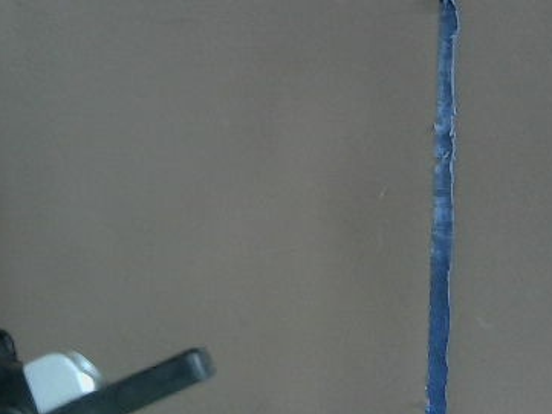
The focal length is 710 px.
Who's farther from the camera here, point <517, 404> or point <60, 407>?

point <517, 404>

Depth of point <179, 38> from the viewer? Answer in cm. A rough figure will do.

38

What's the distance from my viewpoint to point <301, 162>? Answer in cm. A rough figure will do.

37

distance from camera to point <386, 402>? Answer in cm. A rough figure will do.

38

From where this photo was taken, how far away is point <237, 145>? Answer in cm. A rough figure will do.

38

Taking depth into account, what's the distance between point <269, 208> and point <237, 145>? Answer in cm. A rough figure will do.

4

